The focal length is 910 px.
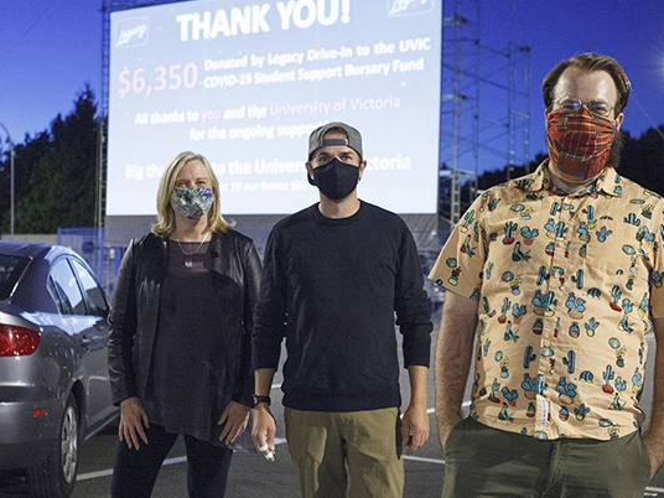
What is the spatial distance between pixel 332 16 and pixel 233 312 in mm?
16172

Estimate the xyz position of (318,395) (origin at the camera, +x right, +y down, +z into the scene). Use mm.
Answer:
(-42, 470, 2927)

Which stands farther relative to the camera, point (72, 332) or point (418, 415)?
point (72, 332)

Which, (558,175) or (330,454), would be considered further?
(330,454)

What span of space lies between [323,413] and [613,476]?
1.08 meters

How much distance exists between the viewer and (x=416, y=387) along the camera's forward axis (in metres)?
3.03

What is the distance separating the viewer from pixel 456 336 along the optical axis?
2.27m

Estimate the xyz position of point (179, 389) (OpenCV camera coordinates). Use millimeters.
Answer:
(-526, 483, 3120)

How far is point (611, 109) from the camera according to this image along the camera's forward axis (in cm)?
221

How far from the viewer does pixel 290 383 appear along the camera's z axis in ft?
9.76

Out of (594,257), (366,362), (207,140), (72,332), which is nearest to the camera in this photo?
(594,257)

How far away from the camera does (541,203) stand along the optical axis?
2196 millimetres

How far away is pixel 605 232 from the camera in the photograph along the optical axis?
2116 mm

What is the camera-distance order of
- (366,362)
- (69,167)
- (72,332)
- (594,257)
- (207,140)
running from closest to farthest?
(594,257) → (366,362) → (72,332) → (207,140) → (69,167)

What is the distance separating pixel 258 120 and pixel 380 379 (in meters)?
16.8

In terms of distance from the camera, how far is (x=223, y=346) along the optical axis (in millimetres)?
3145

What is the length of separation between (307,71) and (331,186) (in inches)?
637

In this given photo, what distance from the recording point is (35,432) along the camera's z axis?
4.42 m

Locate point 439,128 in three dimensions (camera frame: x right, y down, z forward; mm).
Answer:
(2055, -2323, 17688)

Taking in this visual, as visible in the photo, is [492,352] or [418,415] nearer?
[492,352]

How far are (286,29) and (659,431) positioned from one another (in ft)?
58.4

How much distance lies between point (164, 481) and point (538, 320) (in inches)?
151

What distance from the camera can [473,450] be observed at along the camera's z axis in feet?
7.06
